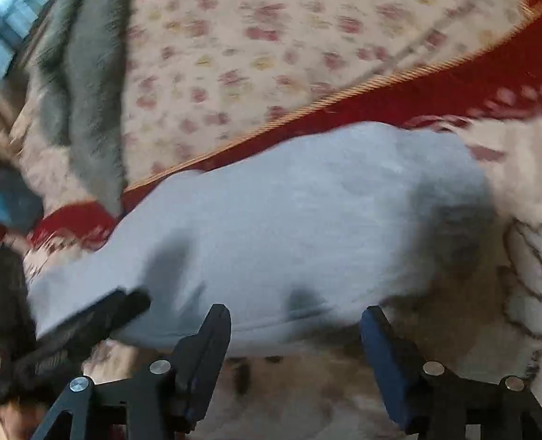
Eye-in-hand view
I want to know how far point <478, 86> is from the camera. Measure in centimetres. Just the number.
Answer: 26.5
I'd like the distance from the camera to point <215, 141>. Measure in centimetres. Just the number.
Answer: 46.0
Measure point <389, 58> to point <156, 95>, straight line. Measure in centimetres. Just the number.
Answer: 39.0
closer to camera: point <389, 58> or point <529, 194>?
Answer: point <529, 194>
What's the camera depth reading for point <144, 72> in centimetres? Just the number.
Answer: 45.6
